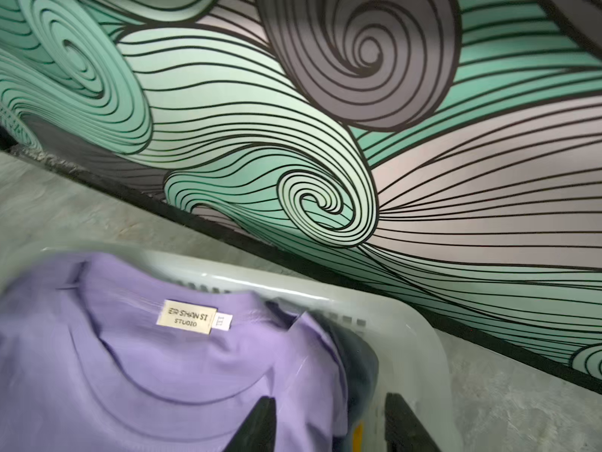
viewer distance to the spot at column 506, row 399: 248 millimetres
closer to camera (the spot at column 193, row 202 vs the spot at column 394, row 122): the spot at column 394, row 122
depth order the spot at column 593, row 161 vs the spot at column 71, row 26 - farther: the spot at column 71, row 26
camera range to the spot at column 360, row 277: 342 millimetres
range to the spot at column 263, row 401: 85 millimetres
